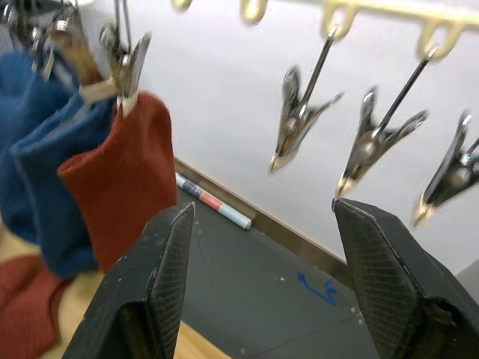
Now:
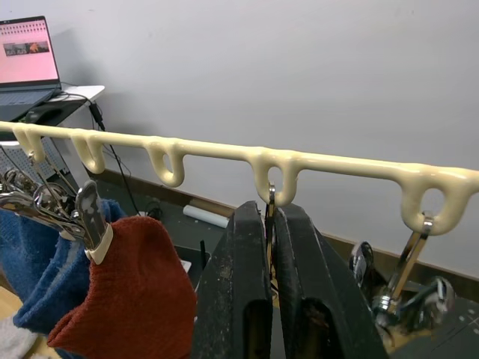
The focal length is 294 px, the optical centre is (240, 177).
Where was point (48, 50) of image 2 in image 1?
out of view
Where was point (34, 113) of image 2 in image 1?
out of view
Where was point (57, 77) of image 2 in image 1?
out of view
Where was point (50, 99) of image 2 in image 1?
out of view
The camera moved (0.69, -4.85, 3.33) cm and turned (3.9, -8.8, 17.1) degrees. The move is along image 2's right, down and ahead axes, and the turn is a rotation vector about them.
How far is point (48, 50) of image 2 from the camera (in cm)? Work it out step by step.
In image 1: out of view, so can't triangulate
Depth ~ 95.1 cm
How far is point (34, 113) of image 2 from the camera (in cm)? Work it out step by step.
In image 1: out of view, so can't triangulate
Depth ~ 86.5 cm
